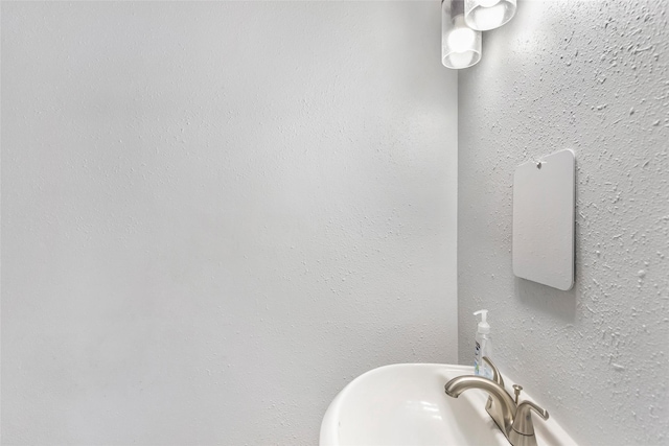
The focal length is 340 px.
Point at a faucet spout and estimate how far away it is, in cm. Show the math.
Pixel: (496, 394)
Opposite edges: (453, 378), (513, 416)
Span in pixels = √((513 - 453)² + (416 - 378)²) = 71 px
True span ≈ 13.7 cm
Distance from the camera = focal length × true span / span in pixels = 340 × 13.7 / 71 = 65.6 cm
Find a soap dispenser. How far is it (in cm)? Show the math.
Pixel: (482, 347)
Opposite edges: (482, 376), (484, 309)
Span in pixels = √((484 - 482)² + (376 - 309)²) = 67 px
True span ≈ 15.4 cm
Distance from the camera = focal length × true span / span in pixels = 340 × 15.4 / 67 = 78.1 cm
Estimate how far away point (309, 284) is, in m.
1.054
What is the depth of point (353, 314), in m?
1.046
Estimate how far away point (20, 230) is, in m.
1.064
